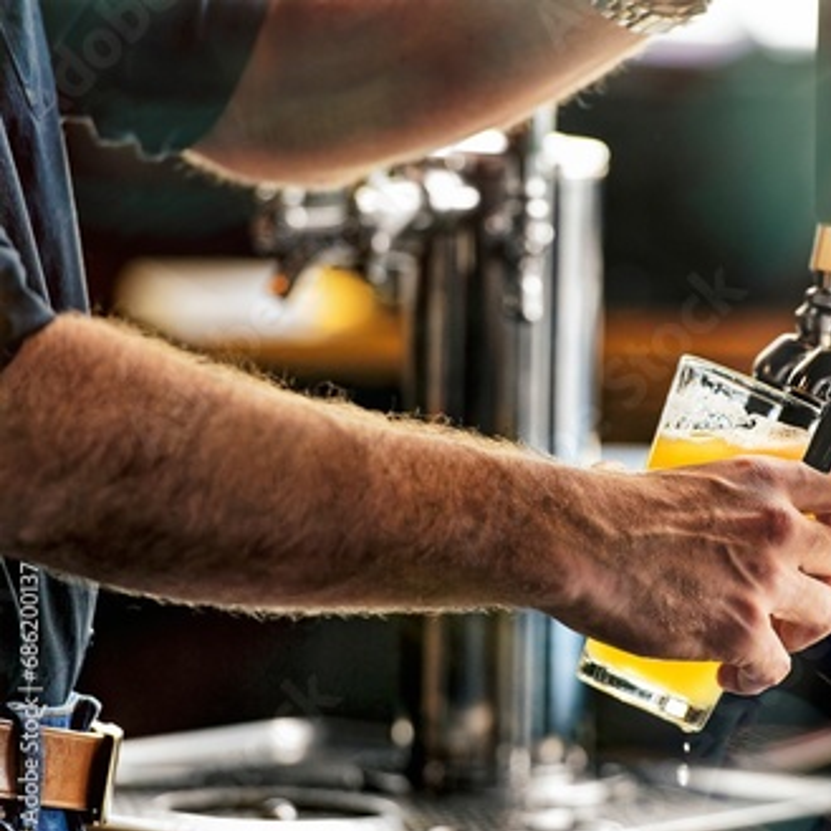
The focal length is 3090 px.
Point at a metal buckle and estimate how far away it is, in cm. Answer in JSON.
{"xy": [102, 771], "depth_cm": 150.9}
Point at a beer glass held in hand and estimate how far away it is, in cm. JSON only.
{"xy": [695, 440], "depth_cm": 130.7}
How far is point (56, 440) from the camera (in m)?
1.214
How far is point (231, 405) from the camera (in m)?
1.235
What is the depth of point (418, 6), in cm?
180.3
